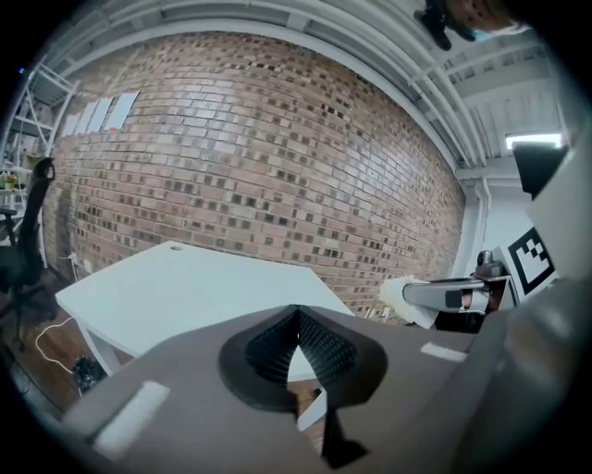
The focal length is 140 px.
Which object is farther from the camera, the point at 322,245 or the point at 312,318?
the point at 322,245

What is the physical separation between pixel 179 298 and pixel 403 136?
176.6 cm

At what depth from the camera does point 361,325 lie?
0.232 ft

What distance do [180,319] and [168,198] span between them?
66.1cm

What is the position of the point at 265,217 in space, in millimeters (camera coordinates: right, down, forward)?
(-154, -103, 718)

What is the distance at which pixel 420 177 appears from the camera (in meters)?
1.026

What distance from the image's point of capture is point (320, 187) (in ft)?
2.525

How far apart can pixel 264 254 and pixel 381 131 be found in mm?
1248

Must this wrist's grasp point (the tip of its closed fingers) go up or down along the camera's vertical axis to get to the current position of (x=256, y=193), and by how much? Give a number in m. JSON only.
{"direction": "up", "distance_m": 0.278}

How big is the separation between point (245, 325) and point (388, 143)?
1.354 meters

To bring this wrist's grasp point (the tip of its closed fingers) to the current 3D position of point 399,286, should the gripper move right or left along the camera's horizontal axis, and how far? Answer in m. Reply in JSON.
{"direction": "right", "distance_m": 0.135}

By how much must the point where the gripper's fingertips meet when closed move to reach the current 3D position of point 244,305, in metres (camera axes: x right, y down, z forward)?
(-0.143, 0.132, 0.227)

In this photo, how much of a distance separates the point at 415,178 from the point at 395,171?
33.7 cm

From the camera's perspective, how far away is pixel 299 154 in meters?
0.706

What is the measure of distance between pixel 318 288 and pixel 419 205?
1.313 metres

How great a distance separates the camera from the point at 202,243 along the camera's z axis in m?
0.651

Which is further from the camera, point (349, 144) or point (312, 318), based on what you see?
point (349, 144)

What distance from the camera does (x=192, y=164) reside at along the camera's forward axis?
57.1 cm

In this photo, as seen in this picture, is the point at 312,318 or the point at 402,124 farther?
the point at 402,124

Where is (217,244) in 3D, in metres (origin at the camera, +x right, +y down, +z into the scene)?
(-0.405, 0.043, 0.674)

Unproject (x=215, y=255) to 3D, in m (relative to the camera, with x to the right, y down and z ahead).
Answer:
(-0.378, 0.093, 0.610)

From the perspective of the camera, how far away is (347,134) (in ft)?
2.501

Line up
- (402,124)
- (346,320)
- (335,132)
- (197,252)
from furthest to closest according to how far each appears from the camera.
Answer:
(402,124) > (335,132) > (197,252) > (346,320)

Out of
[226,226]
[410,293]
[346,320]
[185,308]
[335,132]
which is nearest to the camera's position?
[346,320]

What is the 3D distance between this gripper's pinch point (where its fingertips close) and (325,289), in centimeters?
50.3

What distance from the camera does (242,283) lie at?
446mm

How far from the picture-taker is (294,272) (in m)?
0.678
